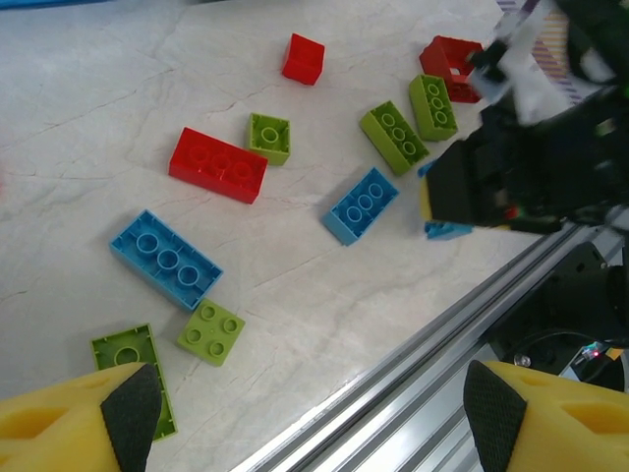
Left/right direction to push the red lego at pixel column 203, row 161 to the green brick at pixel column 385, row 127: right.
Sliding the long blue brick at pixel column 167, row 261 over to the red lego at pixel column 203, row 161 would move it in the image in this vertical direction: up.
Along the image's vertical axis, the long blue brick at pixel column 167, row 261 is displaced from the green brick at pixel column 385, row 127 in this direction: down.
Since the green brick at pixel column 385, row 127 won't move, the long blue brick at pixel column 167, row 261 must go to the right in the image to meet it.
